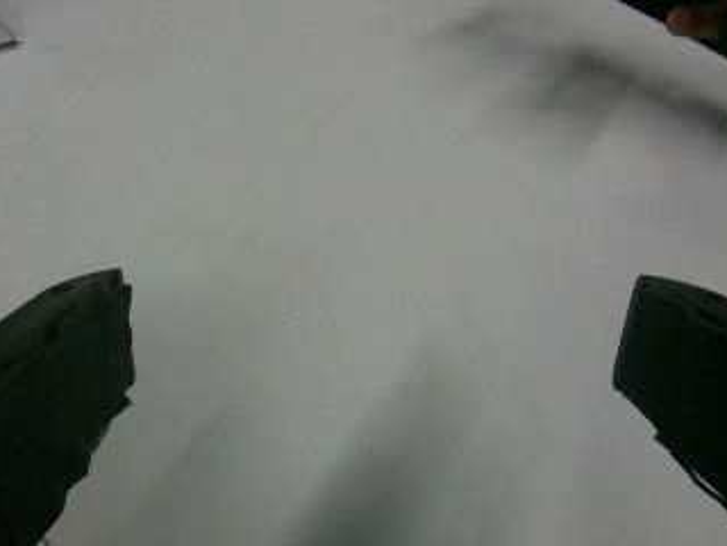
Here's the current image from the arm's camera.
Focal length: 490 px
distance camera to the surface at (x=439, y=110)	0.254 metres
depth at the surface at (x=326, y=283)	0.160 metres
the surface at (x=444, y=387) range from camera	0.150 metres
